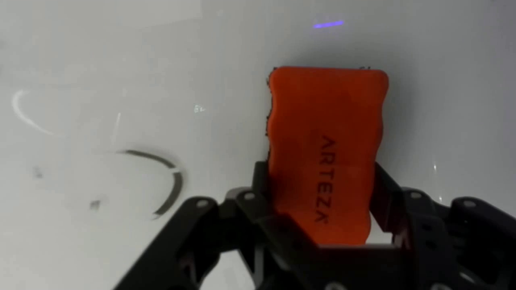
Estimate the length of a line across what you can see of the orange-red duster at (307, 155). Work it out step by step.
Physical size ≈ 5.0 cm
Endpoints: (269, 154), (374, 158)
Apparent size = √((374 - 269)² + (158 - 154)²) = 105 px
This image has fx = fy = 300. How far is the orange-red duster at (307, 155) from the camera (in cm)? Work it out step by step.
Distance = focal length · physical size / apparent size = 300 · 5.0 / 105 = 14.3 cm
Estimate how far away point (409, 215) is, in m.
0.102
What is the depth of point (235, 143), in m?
0.163
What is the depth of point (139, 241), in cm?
16.8
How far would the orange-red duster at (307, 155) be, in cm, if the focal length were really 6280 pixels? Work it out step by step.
Distance = focal length · physical size / apparent size = 6280 · 5.0 / 105 = 299.0 cm
